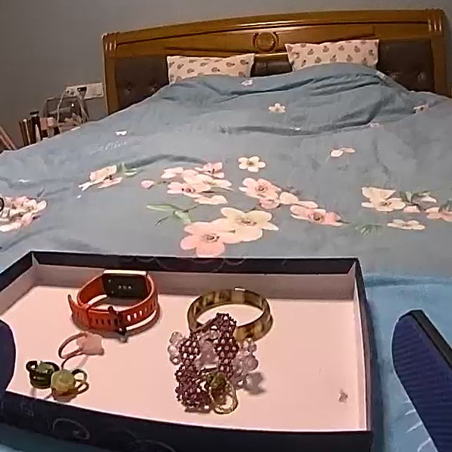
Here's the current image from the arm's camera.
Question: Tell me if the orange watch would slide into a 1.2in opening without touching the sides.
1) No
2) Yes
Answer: 1

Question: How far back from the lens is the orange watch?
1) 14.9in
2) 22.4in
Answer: 1

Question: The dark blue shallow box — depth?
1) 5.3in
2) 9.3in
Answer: 2

